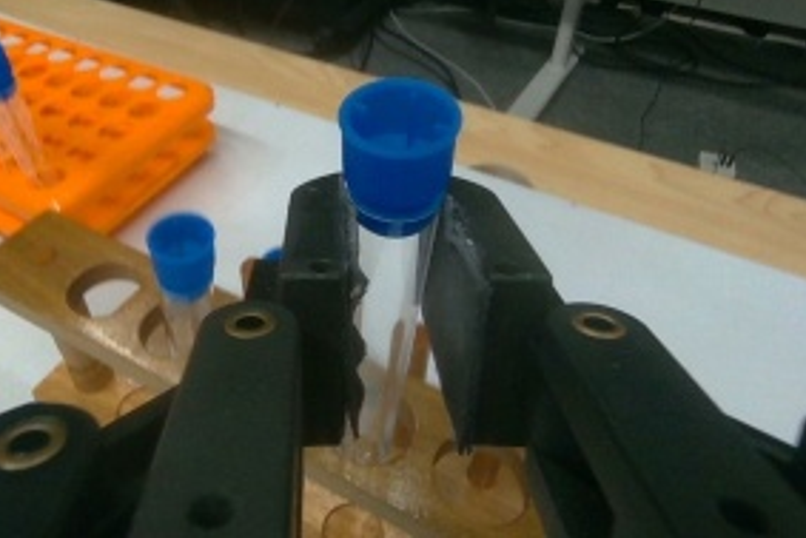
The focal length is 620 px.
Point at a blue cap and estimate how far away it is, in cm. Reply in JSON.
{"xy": [400, 115], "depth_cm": 7.7}
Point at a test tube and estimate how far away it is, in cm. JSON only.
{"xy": [7, 112], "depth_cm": 25.7}
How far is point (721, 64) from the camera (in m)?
1.721
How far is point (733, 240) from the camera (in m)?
0.347
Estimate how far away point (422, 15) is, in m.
1.993
